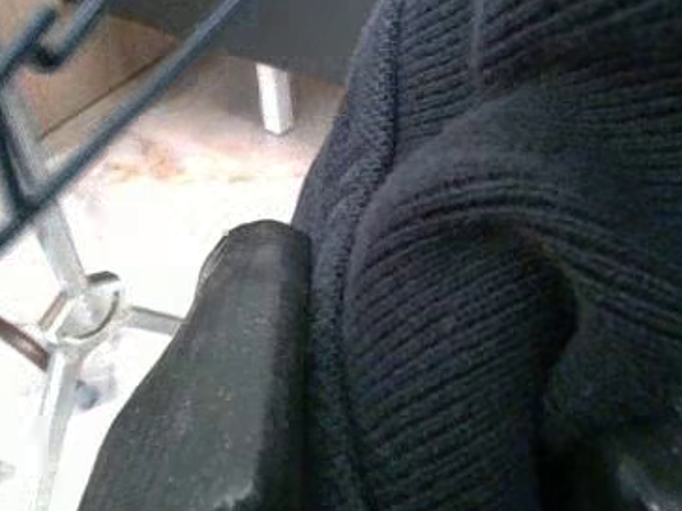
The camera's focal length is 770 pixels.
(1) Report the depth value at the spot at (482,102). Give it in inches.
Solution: It's 2.5 in away.
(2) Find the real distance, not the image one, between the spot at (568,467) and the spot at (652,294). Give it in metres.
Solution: The distance is about 0.018 m.
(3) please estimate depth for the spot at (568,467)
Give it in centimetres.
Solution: Around 6.3 cm.
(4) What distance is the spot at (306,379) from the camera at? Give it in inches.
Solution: About 2.6 in.
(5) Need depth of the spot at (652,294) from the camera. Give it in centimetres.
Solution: Maybe 5.4 cm.
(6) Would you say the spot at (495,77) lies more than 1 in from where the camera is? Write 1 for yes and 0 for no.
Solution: 1
